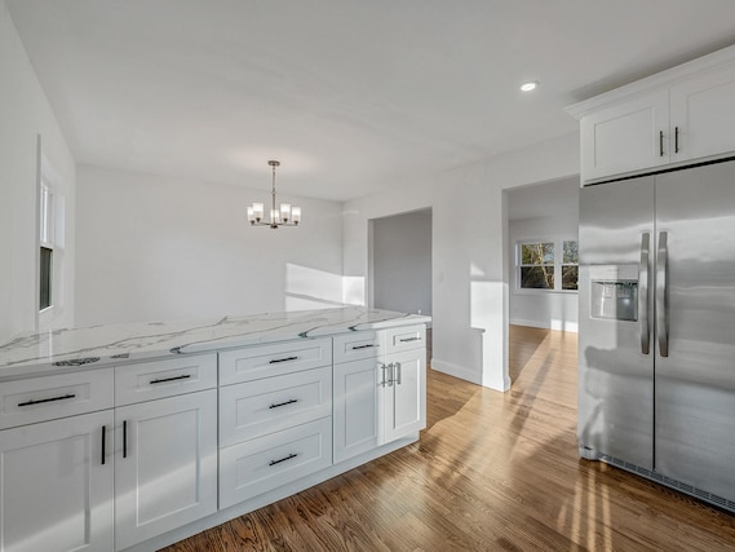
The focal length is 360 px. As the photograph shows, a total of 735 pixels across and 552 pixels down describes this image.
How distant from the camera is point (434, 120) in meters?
3.03

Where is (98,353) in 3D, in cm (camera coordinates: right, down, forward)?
(-110, 32, 152)

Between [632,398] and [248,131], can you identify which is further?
[248,131]

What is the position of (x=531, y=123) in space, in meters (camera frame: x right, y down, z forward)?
(1.41, -1.31, 3.03)

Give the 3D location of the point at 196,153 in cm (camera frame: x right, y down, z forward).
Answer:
(-181, -131, 391)

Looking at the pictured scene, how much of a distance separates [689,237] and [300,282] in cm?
506

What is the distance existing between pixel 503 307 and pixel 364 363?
2.14 meters

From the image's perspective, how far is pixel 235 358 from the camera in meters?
1.81

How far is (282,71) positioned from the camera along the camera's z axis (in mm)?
2328

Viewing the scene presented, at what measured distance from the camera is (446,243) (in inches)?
176

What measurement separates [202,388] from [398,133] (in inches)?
106

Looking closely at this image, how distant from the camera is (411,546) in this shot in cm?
168

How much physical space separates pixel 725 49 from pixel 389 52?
70.0 inches

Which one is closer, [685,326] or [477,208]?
[685,326]

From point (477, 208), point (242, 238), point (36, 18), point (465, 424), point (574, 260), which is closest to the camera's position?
point (36, 18)

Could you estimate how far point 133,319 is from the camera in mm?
4668

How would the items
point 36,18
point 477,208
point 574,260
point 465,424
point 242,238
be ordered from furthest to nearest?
point 574,260 → point 242,238 → point 477,208 → point 465,424 → point 36,18

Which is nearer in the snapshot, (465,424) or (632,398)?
(632,398)

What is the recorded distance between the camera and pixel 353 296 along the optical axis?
20.8 feet

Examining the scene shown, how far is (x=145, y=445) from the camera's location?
1580mm

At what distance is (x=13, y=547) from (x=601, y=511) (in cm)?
260

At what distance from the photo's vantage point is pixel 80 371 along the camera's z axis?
1455mm

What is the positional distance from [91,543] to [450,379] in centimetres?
347
